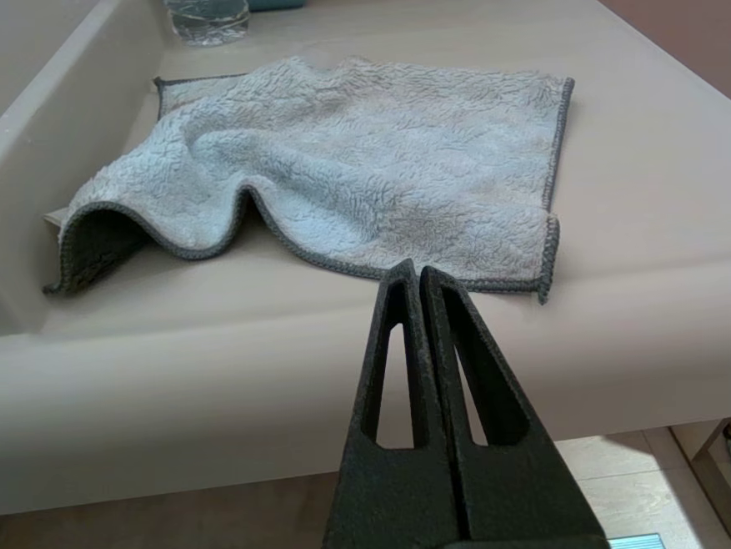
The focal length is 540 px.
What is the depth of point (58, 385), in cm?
20.1
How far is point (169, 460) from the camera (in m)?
0.21
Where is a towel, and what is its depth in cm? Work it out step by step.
Position in the image: (376, 194)
Endpoints: (98, 173), (552, 182)
Span in the image = sqrt((552 - 98)**2 + (182 - 173)**2) = 454 px
True span ~ 21.3 cm
Distance from the camera = focal length * true span / span in the image = 540 * 21.3 / 454 = 25.3 cm
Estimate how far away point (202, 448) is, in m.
0.21
